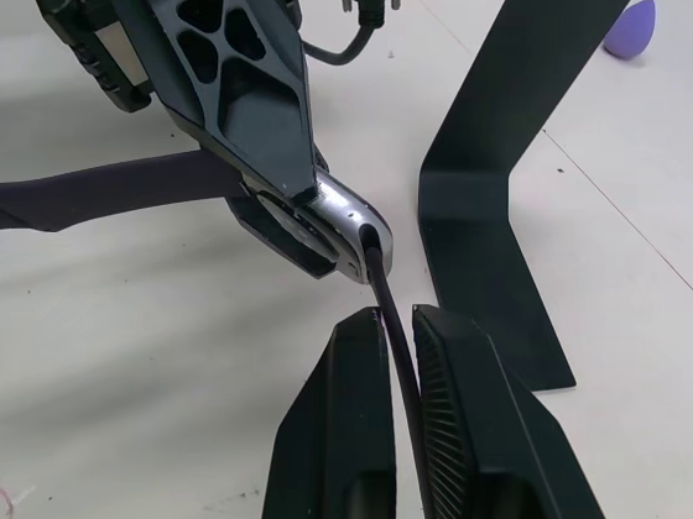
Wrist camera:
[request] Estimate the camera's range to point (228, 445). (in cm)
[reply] 17.2
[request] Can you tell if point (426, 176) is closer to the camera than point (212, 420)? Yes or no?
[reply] no
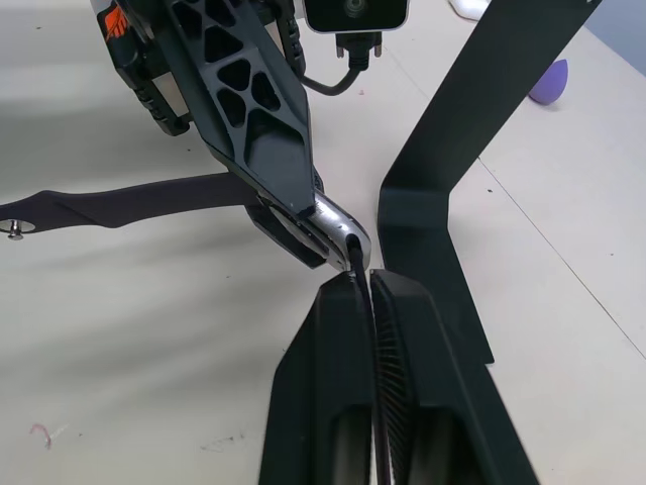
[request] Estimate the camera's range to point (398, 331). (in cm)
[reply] 6.8
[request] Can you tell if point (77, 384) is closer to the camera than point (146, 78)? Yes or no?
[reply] no
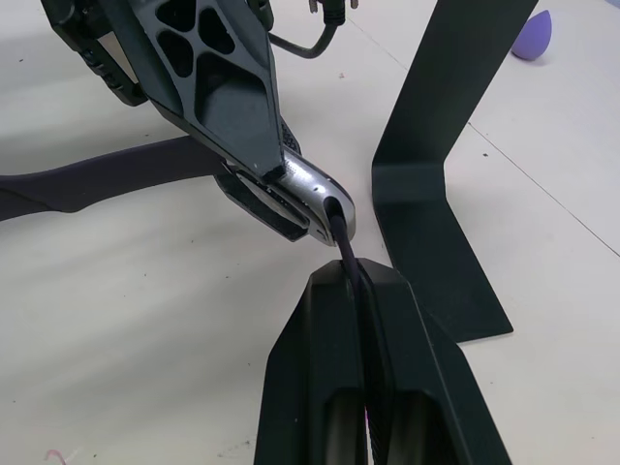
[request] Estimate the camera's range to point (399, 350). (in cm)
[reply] 6.2
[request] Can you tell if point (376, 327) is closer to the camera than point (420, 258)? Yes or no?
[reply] yes
